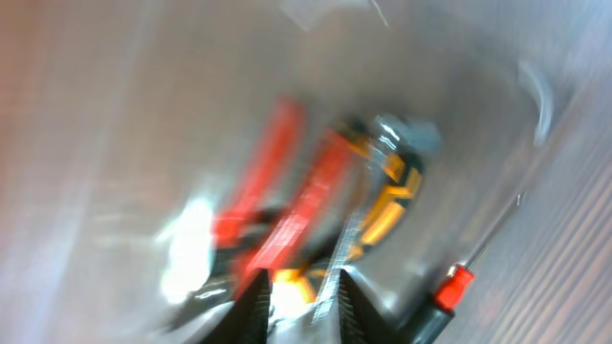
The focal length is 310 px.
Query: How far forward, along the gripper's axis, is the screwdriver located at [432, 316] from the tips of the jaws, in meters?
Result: 0.045 m
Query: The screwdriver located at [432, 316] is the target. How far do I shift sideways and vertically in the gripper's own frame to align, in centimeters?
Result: Right: 6.8 cm, down: 7.0 cm
